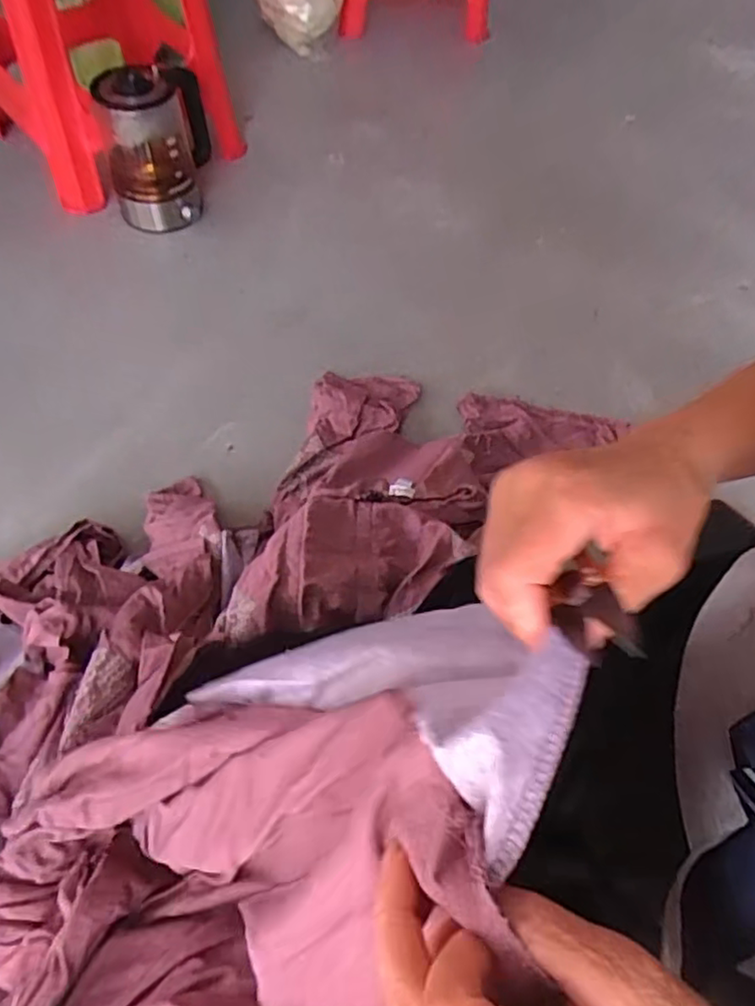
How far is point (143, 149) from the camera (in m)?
0.930
